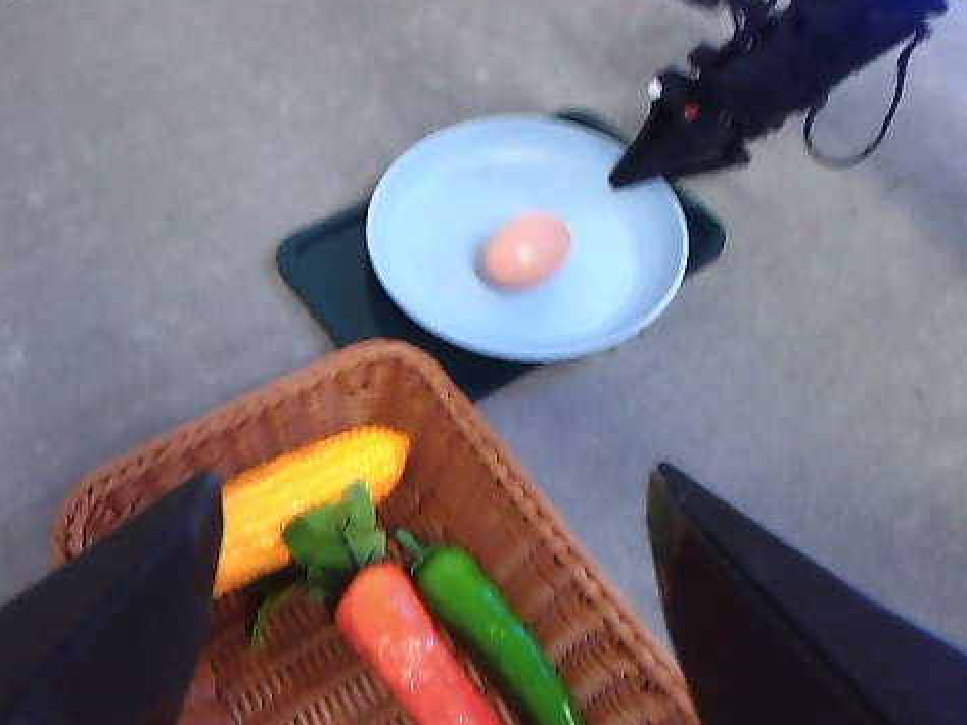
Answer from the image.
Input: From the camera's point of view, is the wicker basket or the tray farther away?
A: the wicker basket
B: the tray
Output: B
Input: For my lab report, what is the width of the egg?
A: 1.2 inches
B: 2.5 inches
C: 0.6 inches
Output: B
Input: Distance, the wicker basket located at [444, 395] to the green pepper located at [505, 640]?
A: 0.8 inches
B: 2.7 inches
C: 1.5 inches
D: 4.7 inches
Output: D
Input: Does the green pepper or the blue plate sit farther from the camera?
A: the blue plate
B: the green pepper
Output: A
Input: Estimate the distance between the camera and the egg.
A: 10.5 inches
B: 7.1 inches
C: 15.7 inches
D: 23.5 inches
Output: D
